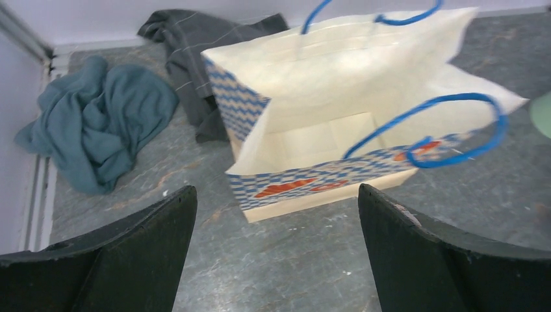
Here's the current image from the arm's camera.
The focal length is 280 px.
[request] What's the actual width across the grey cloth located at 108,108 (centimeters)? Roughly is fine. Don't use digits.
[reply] Nineteen centimetres.
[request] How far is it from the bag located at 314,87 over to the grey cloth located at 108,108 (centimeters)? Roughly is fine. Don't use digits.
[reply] Thirty-four centimetres.
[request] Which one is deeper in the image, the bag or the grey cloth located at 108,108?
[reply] The grey cloth.
